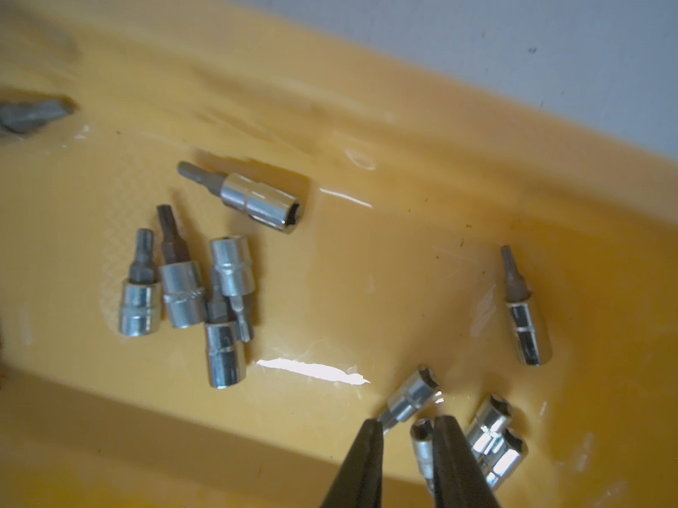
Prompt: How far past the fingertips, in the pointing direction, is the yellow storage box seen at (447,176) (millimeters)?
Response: About 34 mm along the axis.

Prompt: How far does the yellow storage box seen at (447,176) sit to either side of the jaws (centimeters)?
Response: It comes to 1.7 cm to the right.

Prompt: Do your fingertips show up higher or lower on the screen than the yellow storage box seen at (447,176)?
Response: The fingertips are lower in the picture.

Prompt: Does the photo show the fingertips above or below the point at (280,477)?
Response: In the photo, the fingertips are above the point at (280,477).

